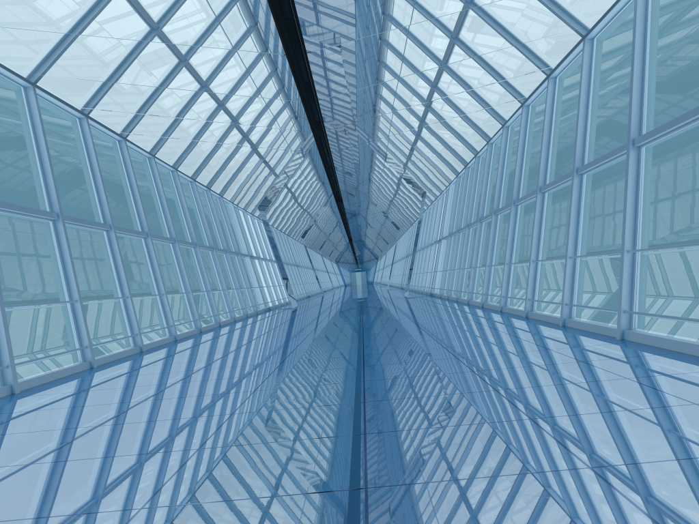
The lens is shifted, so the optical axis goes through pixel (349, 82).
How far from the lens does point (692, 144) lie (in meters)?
35.3

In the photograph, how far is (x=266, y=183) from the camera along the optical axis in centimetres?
1813

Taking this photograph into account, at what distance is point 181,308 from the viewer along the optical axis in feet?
87.1

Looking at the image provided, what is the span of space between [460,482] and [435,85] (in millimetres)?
7748

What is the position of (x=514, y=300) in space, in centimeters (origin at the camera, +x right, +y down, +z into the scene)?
(659, 875, 2311)

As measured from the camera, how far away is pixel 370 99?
31.8 feet

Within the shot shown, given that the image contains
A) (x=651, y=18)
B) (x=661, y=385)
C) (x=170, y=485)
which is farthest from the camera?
(x=651, y=18)

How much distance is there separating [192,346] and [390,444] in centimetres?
833

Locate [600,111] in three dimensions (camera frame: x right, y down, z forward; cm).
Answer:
(1458, 172, 3359)

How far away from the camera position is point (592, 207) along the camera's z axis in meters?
27.9

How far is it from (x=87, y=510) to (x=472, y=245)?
27266 mm

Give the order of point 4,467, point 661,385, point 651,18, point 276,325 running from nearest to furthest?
1. point 4,467
2. point 661,385
3. point 276,325
4. point 651,18

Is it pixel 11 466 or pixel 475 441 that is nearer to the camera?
pixel 475 441

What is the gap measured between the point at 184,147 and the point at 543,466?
12130 mm

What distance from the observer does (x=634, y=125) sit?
733cm

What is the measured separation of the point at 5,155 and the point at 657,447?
4157 cm

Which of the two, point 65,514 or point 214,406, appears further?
point 214,406

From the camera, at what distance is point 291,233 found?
1604 inches

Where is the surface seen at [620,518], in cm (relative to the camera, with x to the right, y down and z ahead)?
(97, 156, 207)

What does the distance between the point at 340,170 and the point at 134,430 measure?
427 inches

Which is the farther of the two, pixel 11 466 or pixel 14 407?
pixel 14 407

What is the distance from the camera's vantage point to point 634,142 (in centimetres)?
724

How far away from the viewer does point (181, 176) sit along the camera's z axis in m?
18.3
